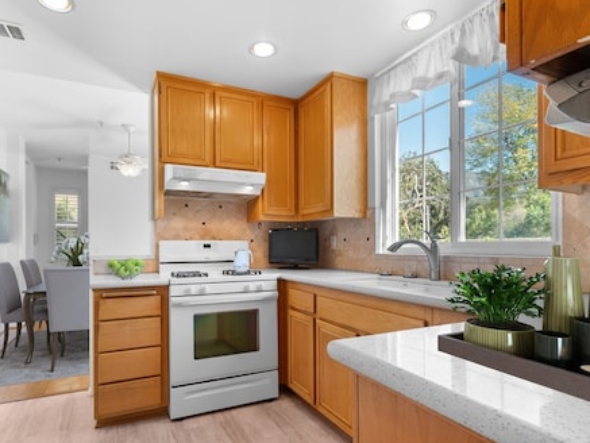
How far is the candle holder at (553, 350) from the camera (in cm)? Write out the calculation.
Endpoints: (533, 348), (572, 348)
Actual span ≈ 6.5 cm
Apparent span = 572 − 533 = 39 px
Focal length ≈ 360 px
Distance = focal length × actual span / apparent span = 360 × 6.5 / 39 = 60.0 cm
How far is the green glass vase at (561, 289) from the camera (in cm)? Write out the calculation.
Endpoints: (558, 246), (554, 332)
Actual span ≈ 15.5 cm
Apparent span = √((558 − 554)² + (332 − 246)²) = 86 px
Distance = focal length × actual span / apparent span = 360 × 15.5 / 86 = 64.9 cm
